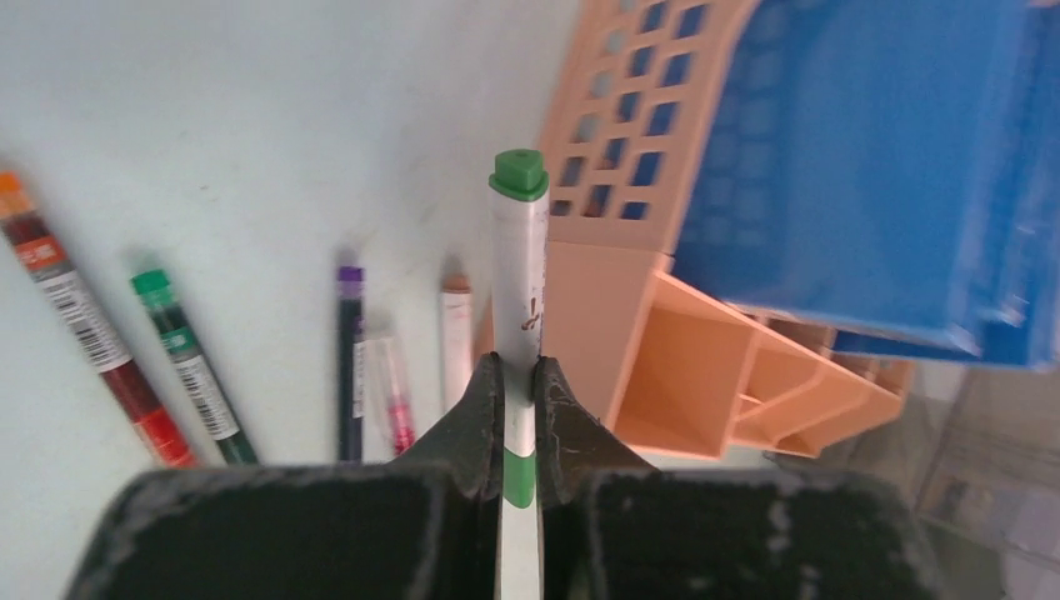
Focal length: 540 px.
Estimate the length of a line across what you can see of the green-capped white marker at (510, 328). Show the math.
Physical size ~ 1.1 cm
Opposite edges: (494, 328), (541, 328)
Apparent size = 541 - 494 = 47 px
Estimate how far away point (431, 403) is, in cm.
23.8
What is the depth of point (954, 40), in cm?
16.7
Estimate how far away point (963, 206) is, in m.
0.16
